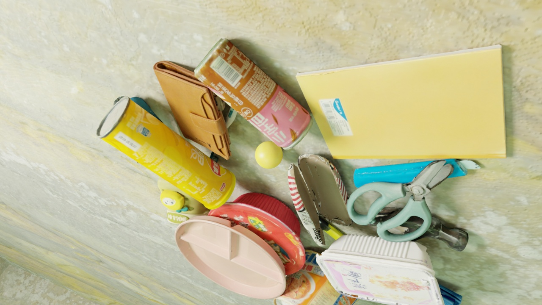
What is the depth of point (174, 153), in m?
0.552
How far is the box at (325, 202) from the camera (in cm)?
57.5
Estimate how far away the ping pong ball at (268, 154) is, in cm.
56.2
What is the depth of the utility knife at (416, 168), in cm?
49.7
